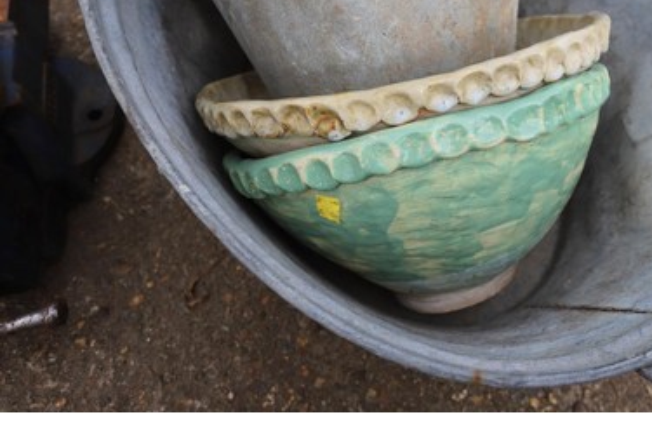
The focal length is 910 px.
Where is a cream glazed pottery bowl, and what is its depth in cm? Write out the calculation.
Location: (402, 100)
Edges: (211, 131), (607, 44)
Size in pixels = √((607 − 211)² + (131 − 44)²) = 405 px
Real size ≈ 29.3 cm
Distance = focal length × real size ÷ size in pixels = 910 × 29.3 ÷ 405 = 65.8 cm
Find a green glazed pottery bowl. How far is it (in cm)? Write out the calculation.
Location: (437, 192)
Edges: (284, 227), (586, 153)
Size in pixels = √((586 − 284)² + (227 − 153)²) = 311 px
Real size ≈ 23.4 cm
Distance = focal length × real size ÷ size in pixels = 910 × 23.4 ÷ 311 = 68.5 cm
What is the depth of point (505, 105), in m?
0.653
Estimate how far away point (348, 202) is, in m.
0.660
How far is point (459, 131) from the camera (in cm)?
63.6
